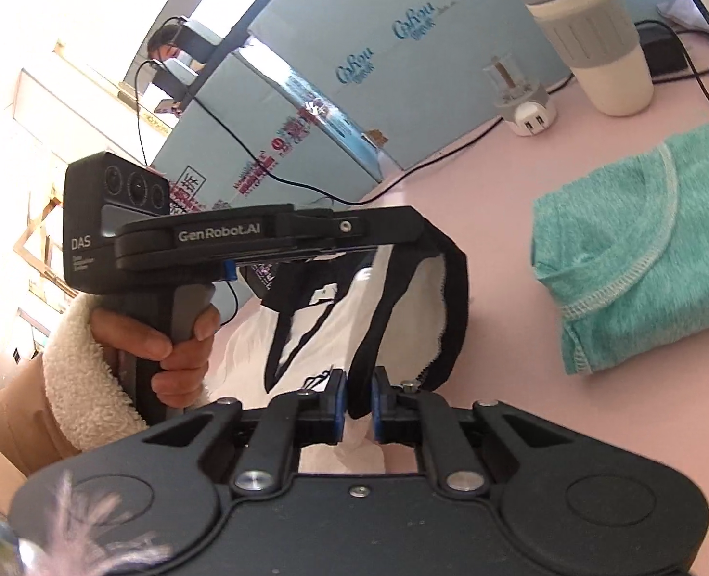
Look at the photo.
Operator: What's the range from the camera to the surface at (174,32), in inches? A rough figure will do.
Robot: About 15 inches from the camera.
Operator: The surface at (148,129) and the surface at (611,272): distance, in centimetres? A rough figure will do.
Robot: I'd say 260 centimetres.
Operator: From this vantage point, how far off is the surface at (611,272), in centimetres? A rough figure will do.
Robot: Somewhere near 13 centimetres.
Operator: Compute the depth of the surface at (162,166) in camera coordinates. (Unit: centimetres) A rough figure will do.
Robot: The camera is 45 centimetres from the surface at (162,166).
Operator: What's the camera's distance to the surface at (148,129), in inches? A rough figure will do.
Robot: I'd estimate 77 inches.
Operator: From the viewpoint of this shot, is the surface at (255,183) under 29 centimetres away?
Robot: no
